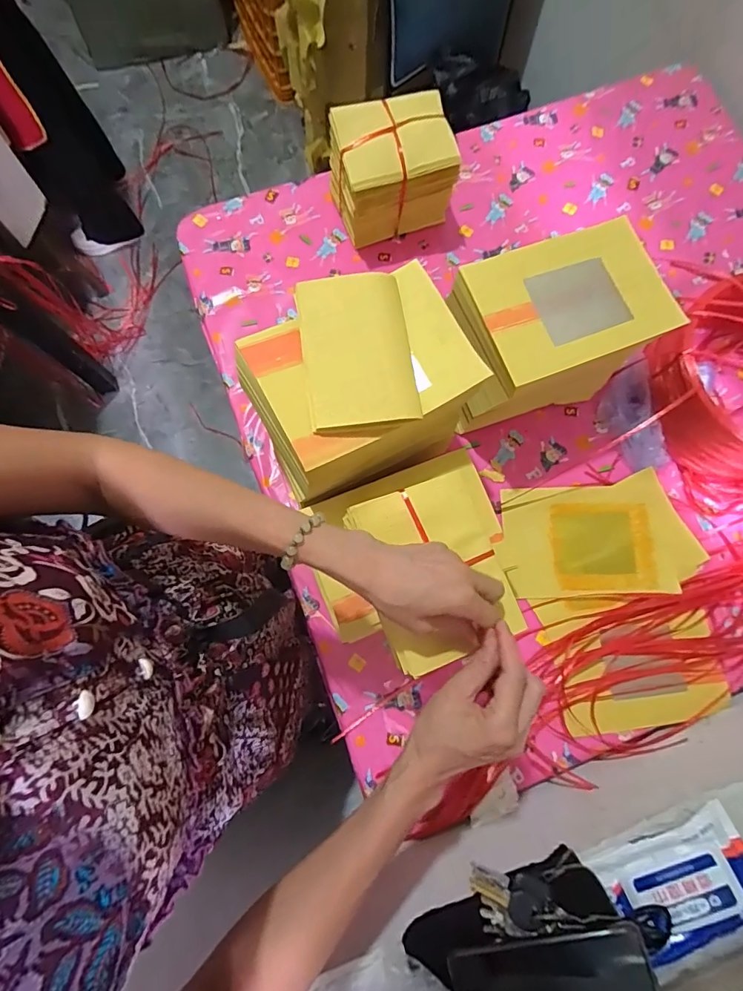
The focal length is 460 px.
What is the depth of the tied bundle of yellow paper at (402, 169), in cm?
70.4
